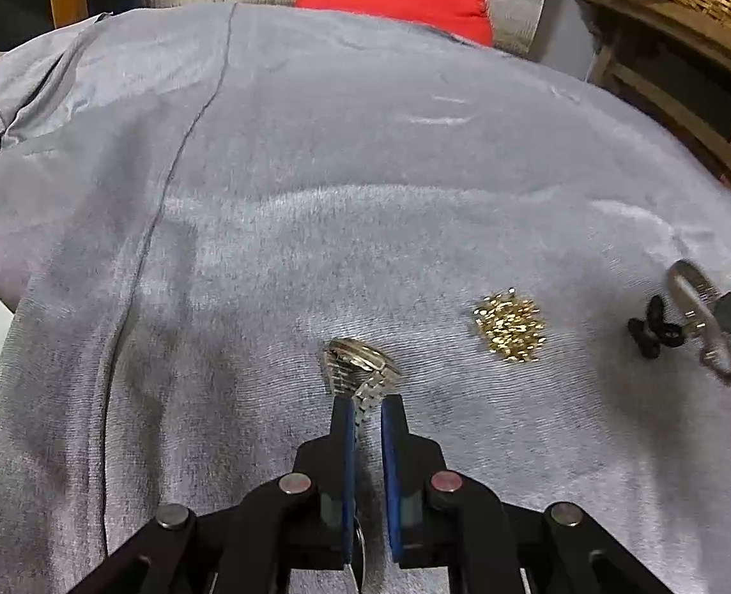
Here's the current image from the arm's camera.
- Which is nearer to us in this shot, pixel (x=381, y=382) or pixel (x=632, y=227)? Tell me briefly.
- Pixel (x=381, y=382), it seems.
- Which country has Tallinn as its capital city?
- Estonia
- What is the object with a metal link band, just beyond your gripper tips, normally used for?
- It looks like a wristwatch, which is normally worn to tell the time.
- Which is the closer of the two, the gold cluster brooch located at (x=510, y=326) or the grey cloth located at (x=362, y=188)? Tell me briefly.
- The gold cluster brooch, it seems.
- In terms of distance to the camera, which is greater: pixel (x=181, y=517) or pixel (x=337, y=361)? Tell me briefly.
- Pixel (x=337, y=361).
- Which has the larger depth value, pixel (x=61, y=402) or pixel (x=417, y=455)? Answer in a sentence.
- Pixel (x=61, y=402) is farther.
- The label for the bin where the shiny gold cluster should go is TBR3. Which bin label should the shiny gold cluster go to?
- TBR3
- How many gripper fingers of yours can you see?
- I can see two gripper fingers.
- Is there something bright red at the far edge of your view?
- Yes, there is something bright red at the top of the view.
